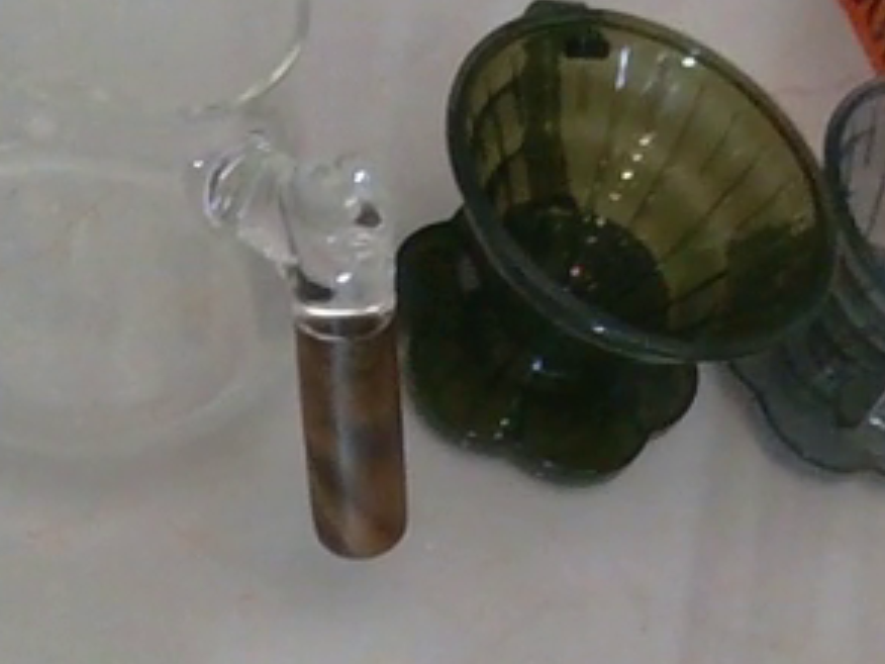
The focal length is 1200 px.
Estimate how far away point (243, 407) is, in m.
0.314
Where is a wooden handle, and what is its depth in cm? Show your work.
Pixel: (350, 359)
Edge pixels: (308, 439), (402, 434)
Apparent size = sqrt((402 - 308)^2 + (439 - 434)^2) = 94 px
True size ≈ 2.0 cm
Distance from the camera = focal length * true size / apparent size = 1200 * 2.0 / 94 = 25.5 cm
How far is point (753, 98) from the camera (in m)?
0.320
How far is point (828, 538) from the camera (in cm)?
37.0
